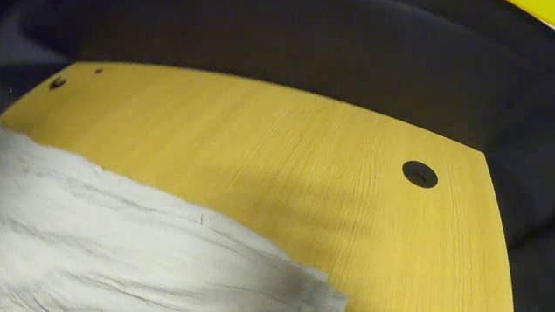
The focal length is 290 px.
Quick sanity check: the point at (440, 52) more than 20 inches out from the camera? No.
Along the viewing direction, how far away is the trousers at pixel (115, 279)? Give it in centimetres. 19.5 centimetres.
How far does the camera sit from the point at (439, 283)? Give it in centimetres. 22.1 centimetres.
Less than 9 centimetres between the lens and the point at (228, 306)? No.
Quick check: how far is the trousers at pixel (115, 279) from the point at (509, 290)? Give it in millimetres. 428 millimetres.
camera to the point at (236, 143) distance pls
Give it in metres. 0.382 metres.
